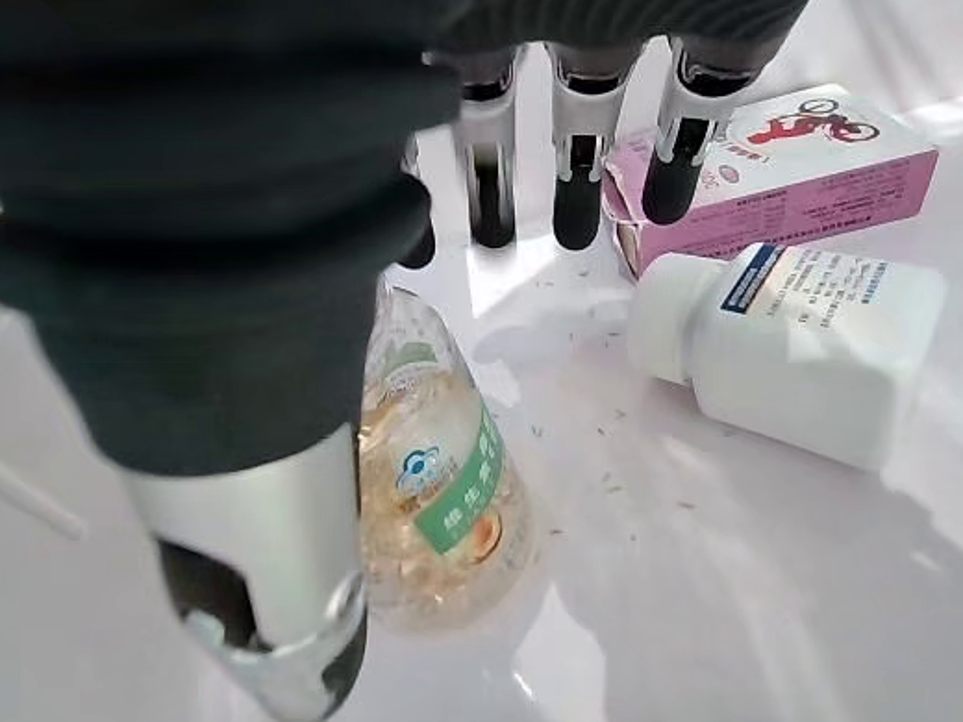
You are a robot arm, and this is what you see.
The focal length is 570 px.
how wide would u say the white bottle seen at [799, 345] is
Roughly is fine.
5 cm
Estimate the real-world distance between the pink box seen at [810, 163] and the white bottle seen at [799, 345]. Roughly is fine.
11 cm
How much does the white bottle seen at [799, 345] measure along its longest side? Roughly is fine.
7 cm
